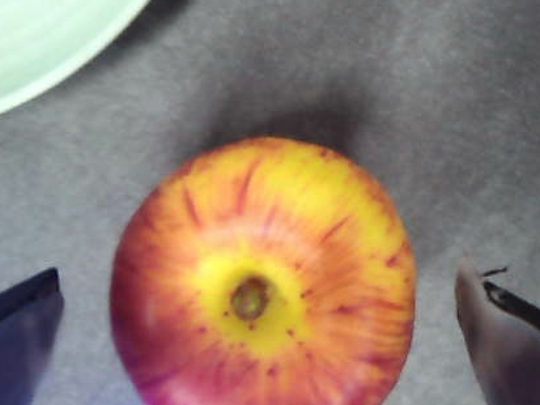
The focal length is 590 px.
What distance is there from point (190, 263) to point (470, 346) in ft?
0.177

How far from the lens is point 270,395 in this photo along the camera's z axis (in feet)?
0.390

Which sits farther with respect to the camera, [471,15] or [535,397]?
[471,15]

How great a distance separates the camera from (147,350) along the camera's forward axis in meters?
0.121

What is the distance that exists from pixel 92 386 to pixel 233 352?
0.027 m

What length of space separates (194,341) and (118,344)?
17mm

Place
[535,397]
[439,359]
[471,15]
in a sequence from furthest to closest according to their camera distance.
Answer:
[471,15] > [439,359] > [535,397]

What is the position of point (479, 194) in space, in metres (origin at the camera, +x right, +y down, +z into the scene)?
(0.064, -0.003, 0.182)

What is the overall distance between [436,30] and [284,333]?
0.346 feet

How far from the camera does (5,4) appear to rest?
0.547 feet

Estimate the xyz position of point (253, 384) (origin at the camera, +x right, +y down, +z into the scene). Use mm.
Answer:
(-3, 36, 119)

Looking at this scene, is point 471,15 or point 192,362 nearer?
point 192,362

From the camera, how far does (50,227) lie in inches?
7.22

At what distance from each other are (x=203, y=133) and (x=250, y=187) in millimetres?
63

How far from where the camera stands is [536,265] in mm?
186

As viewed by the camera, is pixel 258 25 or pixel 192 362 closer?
pixel 192 362

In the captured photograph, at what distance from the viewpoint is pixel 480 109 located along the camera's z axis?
0.178 metres

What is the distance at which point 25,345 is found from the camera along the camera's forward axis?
0.094 meters

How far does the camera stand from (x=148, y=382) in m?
0.121

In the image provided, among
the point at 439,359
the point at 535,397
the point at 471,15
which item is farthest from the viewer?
the point at 471,15

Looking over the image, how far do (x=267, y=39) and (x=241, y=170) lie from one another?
6.6 centimetres

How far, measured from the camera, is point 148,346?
121 mm

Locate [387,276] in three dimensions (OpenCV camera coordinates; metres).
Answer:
(0.023, 0.015, 0.118)
